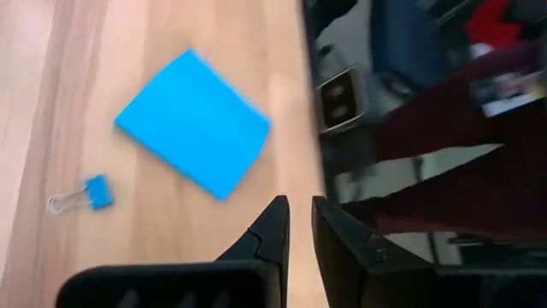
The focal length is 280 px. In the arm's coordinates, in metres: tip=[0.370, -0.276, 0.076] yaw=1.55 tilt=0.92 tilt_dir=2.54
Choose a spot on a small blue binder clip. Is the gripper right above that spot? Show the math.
Small blue binder clip: pixel (90, 196)
Where the gripper would land: (217, 226)
Gap right in the picture ≈ -0.068 m
Gap up in the picture ≈ 0.010 m
Picture right, in the arm's axes = (cos(yaw), sin(yaw)) = (cos(1.55), sin(1.55)) = (0.021, 1.000)
Picture up, in the arm's axes = (-sin(yaw), cos(yaw)) = (-1.000, 0.021)
Move = gap right * picture right + gap up * picture up = -0.068 * (0.021, 1.000) + 0.010 * (-1.000, 0.021) = (-0.011, -0.068) m
Goal = tip + move = (0.370, -0.276) + (-0.011, -0.068) = (0.359, -0.344) m
Length of the move = sqrt((-0.011)^2 + (-0.068)^2) = 0.069 m
Lined up (within 0.02 m)? 0.069 >= 0.02, so no
